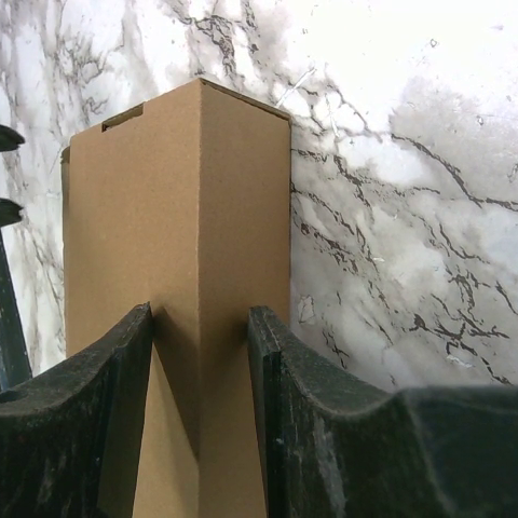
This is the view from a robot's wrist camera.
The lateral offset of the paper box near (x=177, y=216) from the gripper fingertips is 0.3in left.
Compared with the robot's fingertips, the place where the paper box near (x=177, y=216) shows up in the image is higher.
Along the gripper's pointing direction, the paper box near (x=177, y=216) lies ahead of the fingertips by 0.8in.
